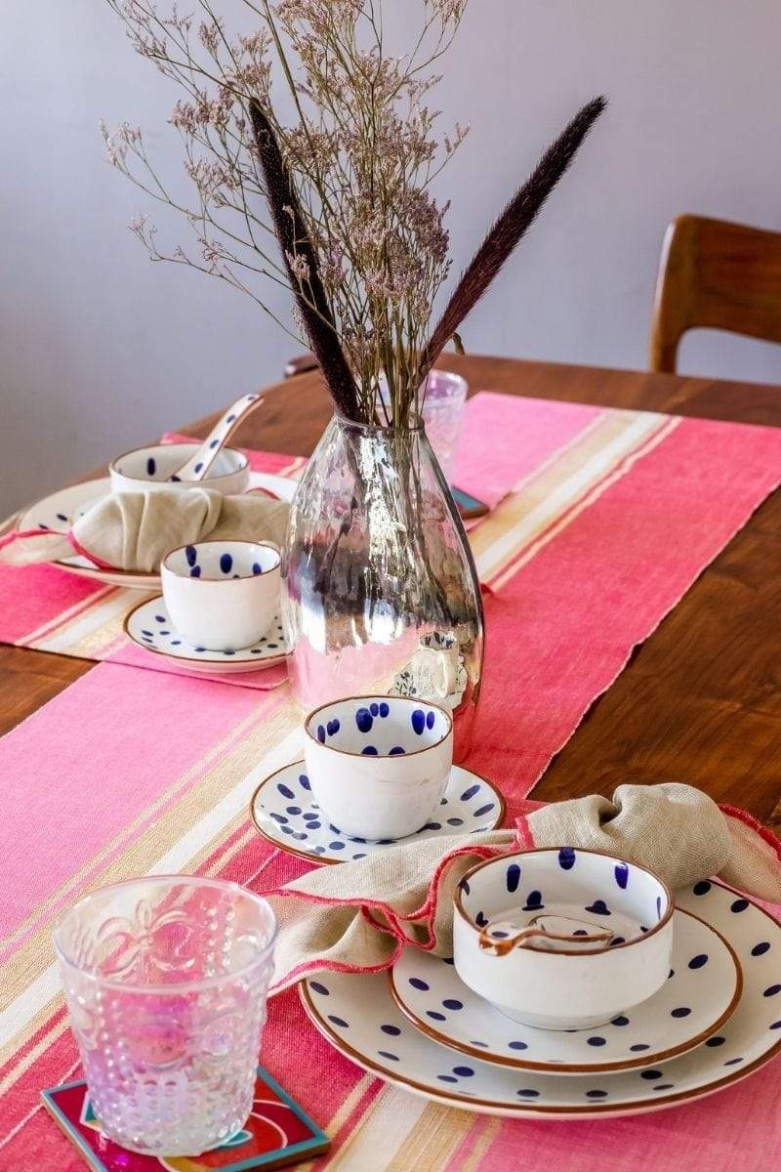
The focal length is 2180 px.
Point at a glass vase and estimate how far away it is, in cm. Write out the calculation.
Location: (381, 575)
Edge pixels: (350, 421), (458, 758)
Size in pixels = √((458 - 350)² + (758 - 421)²) = 354 px
Actual size ≈ 21.7 cm
Depth = focal length × actual size / size in pixels = 2180 × 21.7 / 354 = 133.6 cm
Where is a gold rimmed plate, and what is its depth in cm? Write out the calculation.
Location: (593, 1047)
Edge pixels: (413, 1022), (737, 1001)
Size in pixels = √((737 - 413)² + (1022 - 1001)²) = 325 px
Actual size ≈ 15.3 cm
Depth = focal length × actual size / size in pixels = 2180 × 15.3 / 325 = 102.6 cm
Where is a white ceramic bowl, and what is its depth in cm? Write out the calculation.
Location: (563, 972)
Edge pixels: (453, 930), (671, 941)
Size in pixels = √((671 - 453)² + (941 - 930)²) = 218 px
Actual size ≈ 10.2 cm
Depth = focal length × actual size / size in pixels = 2180 × 10.2 / 218 = 102.0 cm
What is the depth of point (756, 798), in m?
1.307
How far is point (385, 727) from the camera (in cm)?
125.4
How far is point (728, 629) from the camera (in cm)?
160.1
